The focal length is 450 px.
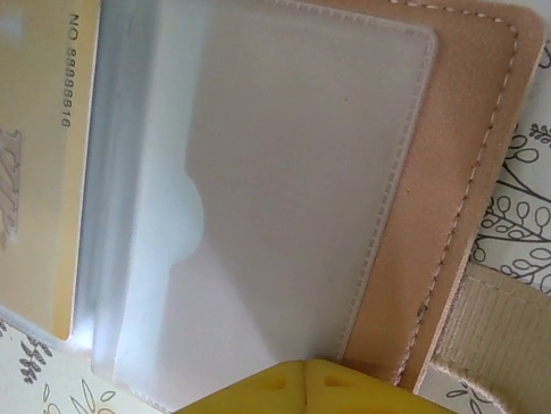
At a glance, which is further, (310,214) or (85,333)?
(85,333)

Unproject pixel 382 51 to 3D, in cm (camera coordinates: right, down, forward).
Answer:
(1.8, -2.6, 7.4)

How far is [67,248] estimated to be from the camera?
112 mm

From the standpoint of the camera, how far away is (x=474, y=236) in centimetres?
7.3

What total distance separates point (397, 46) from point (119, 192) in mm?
69

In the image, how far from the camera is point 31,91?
0.109m

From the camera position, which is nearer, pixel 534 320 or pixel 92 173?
pixel 534 320

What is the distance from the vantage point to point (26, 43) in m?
0.108

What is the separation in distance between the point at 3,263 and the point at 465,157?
12.1 cm

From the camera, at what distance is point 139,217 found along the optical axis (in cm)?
10.4

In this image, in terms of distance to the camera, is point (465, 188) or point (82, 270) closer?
point (465, 188)

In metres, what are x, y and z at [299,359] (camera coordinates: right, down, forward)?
(0.005, 0.032, 0.091)

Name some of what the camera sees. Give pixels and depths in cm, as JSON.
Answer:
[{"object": "sleeve", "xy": [274, 180], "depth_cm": 8.6}, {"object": "cream strap", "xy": [524, 339], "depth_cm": 7.3}]

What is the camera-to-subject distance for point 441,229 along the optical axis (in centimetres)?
7.5

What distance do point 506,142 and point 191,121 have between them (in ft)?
0.196

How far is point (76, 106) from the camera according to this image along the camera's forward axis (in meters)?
0.104

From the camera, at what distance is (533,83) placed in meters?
0.070
